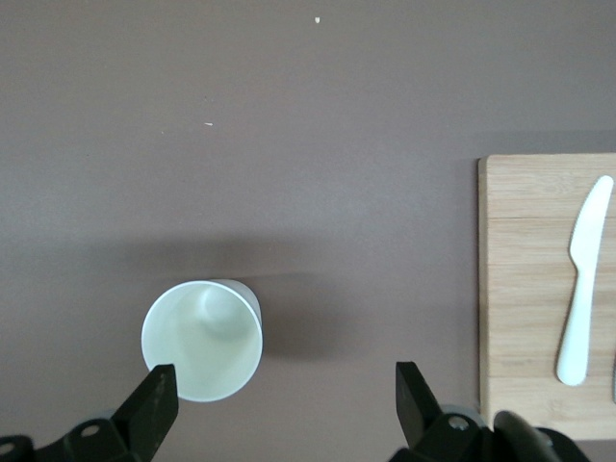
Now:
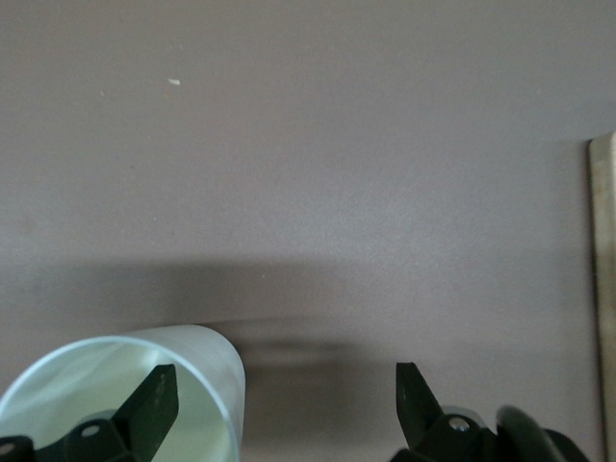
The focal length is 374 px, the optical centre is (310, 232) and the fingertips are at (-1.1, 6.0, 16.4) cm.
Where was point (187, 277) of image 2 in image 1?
[222, 250]
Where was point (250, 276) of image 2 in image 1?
[261, 249]
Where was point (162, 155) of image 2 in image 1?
[202, 173]
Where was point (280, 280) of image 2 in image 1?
[280, 251]
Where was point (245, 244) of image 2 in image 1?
[258, 229]
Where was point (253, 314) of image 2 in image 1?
[264, 272]
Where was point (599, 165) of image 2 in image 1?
[481, 176]
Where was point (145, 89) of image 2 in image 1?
[190, 129]
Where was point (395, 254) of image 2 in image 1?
[352, 234]
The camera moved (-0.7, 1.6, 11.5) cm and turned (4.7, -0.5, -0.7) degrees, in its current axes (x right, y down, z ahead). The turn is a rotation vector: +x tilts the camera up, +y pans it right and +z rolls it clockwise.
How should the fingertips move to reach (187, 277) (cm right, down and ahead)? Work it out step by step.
Same point in image 1: (222, 250)
Lens distortion: small
Corrected for the turn = (222, 250) rotated by (-4.7, 0.5, 0.7) degrees = (224, 280)
Disparity in x = 224 - 187 = 37 px
Pixels from centre = 224 - 310 = -86 px
Depth = (focal length · move right - pixels from centre · move ahead) / disparity = (374 · (-0.7) - (-86) · 11.5) / 37 = (-261.8 - (-989)) / 37 = 727.2 / 37 = 19.7 cm
Right of the camera = (x - centre x) · depth / focal length = (187 - 310) · 19.7 / 374 = -6.5 cm
Down from the camera = (y - centre y) · depth / focal length = (277 - 232) · 19.7 / 374 = 2.4 cm
From the fingertips = (right, down, depth) - fingertips = (-6.5, 2.4, 19.7) - (-1.1, 6.0, 16.4) = (-5.4, -3.6, 3.3) cm
Between the fingers? no
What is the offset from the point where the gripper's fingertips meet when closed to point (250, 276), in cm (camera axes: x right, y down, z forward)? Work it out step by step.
Same point in image 1: (261, 249)
Lens distortion: small, but the shift is too small to rely on once the turn is undone
Depth ≈ 19.5 cm
Right of the camera = (x - centre x) · depth / focal length = (250 - 310) · 19.5 / 374 = -3.1 cm
Down from the camera = (y - centre y) · depth / focal length = (276 - 232) · 19.5 / 374 = 2.3 cm
From the fingertips = (right, down, depth) - fingertips = (-3.1, 2.3, 19.5) - (-1.1, 6.0, 16.4) = (-2.0, -3.7, 3.1) cm
Between the fingers? no
